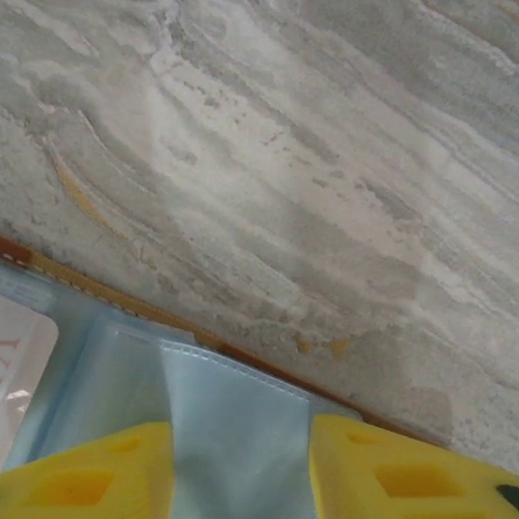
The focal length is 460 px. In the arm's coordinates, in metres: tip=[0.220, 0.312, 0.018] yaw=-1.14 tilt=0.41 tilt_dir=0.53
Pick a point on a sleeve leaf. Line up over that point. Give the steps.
Sleeve leaf: pixel (236, 396)
Where the gripper would land: (242, 440)
Gap right in the picture ≈ -0.001 m
Gap up in the picture ≈ 0.010 m
Picture right, in the arm's axes = (cos(yaw), sin(yaw)) = (cos(-1.14), sin(-1.14)) = (0.418, -0.909)
Picture up, in the arm's axes = (-sin(yaw), cos(yaw)) = (0.909, 0.418)
Move = gap right * picture right + gap up * picture up = -0.001 * (0.418, -0.909) + 0.010 * (0.909, 0.418) = (0.009, 0.005) m
New position = tip + move = (0.220, 0.312) + (0.009, 0.005) = (0.229, 0.317) m
Length of the move = sqrt(0.009^2 + 0.005^2) = 0.010 m
Lined up to begin with (within 0.02 m)? 0.010 < 0.02, so yes
